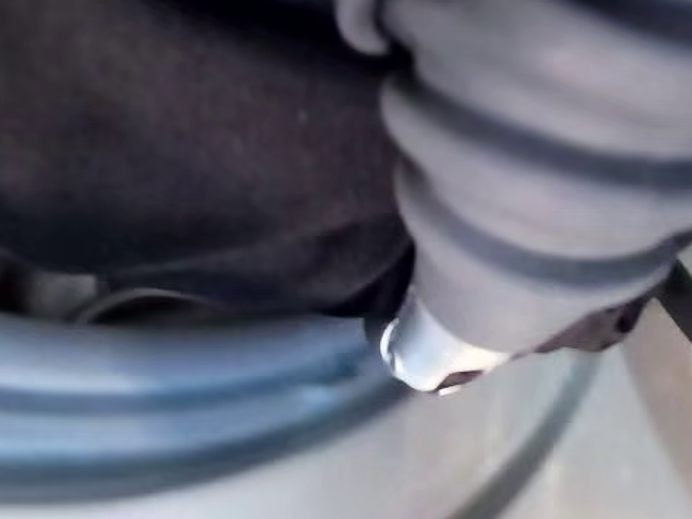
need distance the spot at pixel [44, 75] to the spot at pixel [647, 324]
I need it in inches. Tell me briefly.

7.8 inches or so.

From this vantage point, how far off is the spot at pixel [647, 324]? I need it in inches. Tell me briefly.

6.5 inches or so.

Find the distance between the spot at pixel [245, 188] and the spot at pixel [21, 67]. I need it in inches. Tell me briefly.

1.5 inches

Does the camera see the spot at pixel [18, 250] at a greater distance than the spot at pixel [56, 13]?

yes

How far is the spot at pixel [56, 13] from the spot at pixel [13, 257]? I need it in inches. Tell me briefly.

roughly 1.9 inches

